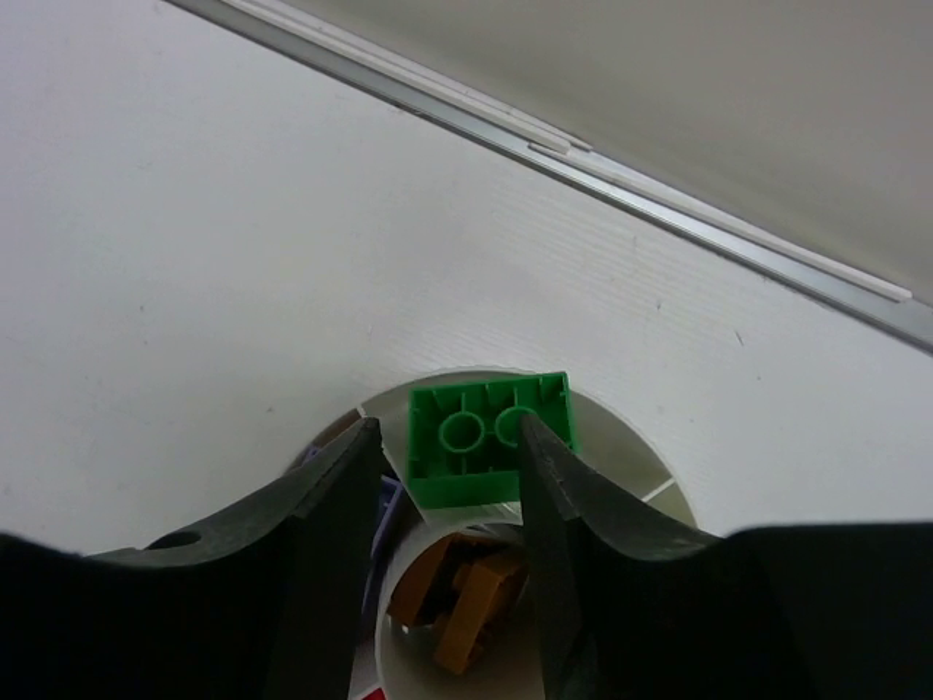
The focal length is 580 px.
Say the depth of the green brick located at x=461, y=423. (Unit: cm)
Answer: 14.4
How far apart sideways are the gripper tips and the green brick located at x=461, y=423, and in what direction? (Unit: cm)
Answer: right: 0.3
